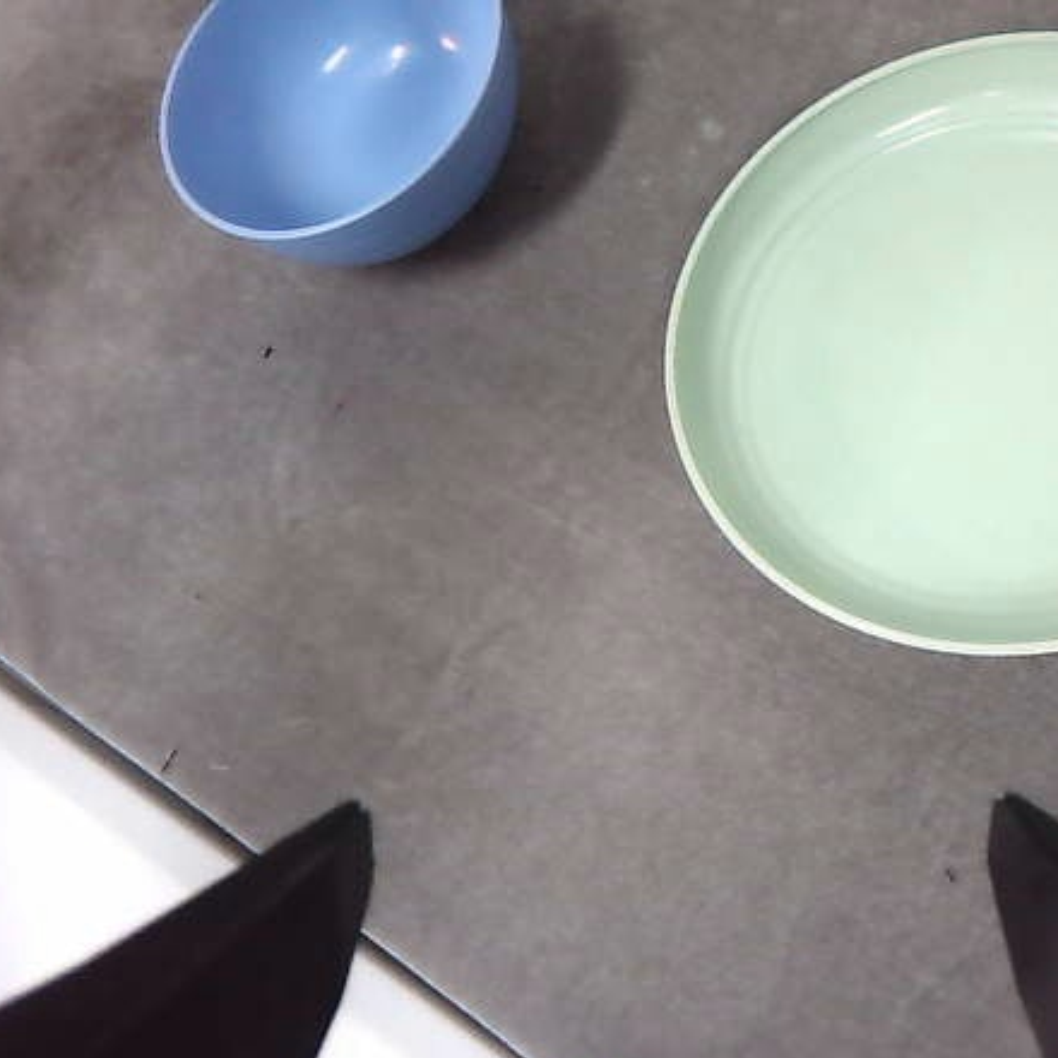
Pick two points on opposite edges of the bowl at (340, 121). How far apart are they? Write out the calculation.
Physical size: about 12.8 cm
Opposite edges: (157, 133), (510, 133)
Size in pixels = 510 - 157 = 353 px
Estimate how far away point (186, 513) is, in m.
0.41
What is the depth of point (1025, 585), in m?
0.32
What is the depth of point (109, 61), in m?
0.49
